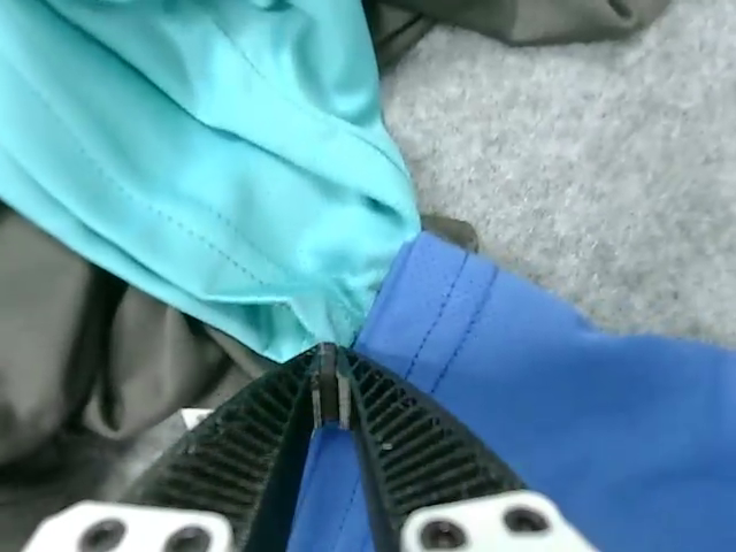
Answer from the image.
**What's the difference between how far the spot at <445, 31> is and how far the spot at <52, 434> is from the camera (inches)?**
Roughly 1.4 in

**What's the difference between how far the spot at <675, 119> is and how far the spot at <406, 414> is from the camera (inches)?**
Roughly 1.6 in

**What's the difference between how far the spot at <437, 121> is and how far the spot at <288, 125> is from the camera (inches)?**
Roughly 0.9 in

**Looking at this photo, what's the depth of the spot at <539, 483> (inches)?**
Roughly 5.0 in

